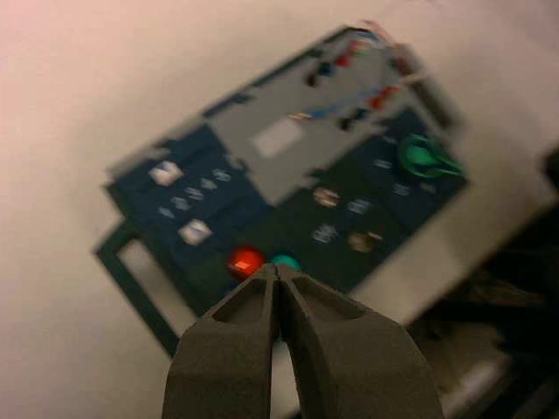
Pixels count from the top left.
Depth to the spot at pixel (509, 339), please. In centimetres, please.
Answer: The camera is 49.2 cm from the spot at pixel (509, 339).
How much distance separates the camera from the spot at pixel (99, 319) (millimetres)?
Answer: That's 360 mm.
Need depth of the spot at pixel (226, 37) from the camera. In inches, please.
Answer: The spot at pixel (226, 37) sits about 18.3 in away.
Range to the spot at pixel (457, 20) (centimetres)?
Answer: Somewhere near 58.1 cm.
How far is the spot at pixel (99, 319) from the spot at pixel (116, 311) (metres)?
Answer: Roughly 0.018 m in a straight line.
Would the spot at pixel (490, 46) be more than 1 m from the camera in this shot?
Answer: No.
